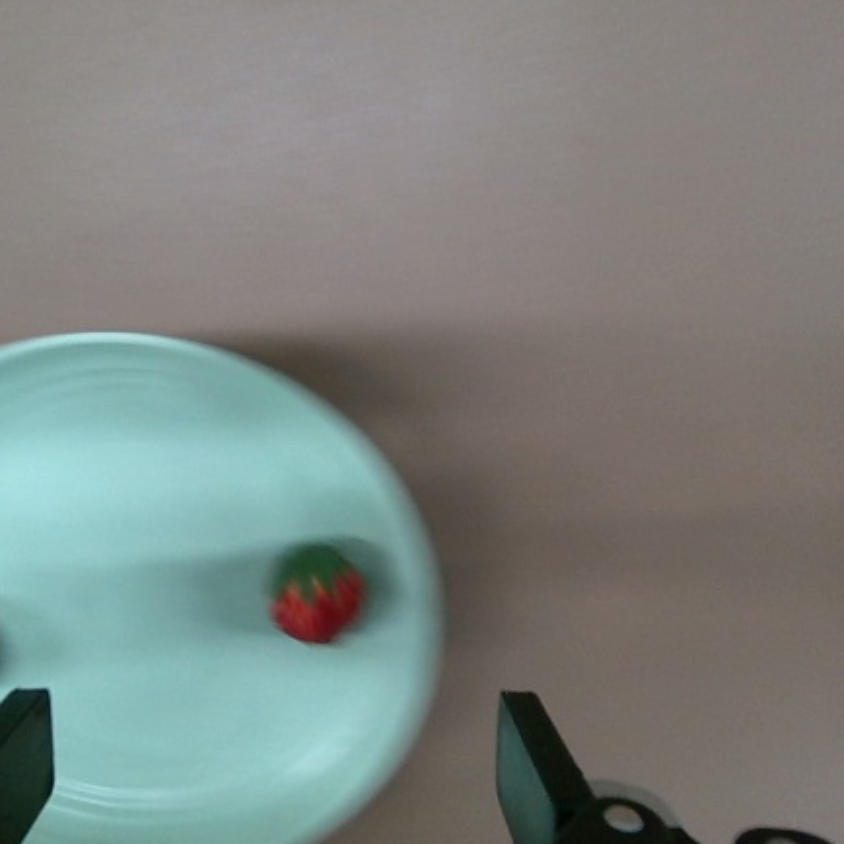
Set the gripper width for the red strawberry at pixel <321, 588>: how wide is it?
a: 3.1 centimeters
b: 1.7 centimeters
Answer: a
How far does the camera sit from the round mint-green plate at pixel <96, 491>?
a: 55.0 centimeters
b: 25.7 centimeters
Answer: b
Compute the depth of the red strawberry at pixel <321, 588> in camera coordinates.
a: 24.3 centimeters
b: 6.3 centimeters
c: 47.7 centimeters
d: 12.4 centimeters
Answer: a
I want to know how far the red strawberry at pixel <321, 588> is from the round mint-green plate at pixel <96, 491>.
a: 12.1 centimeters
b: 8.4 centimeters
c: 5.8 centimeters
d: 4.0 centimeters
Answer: b
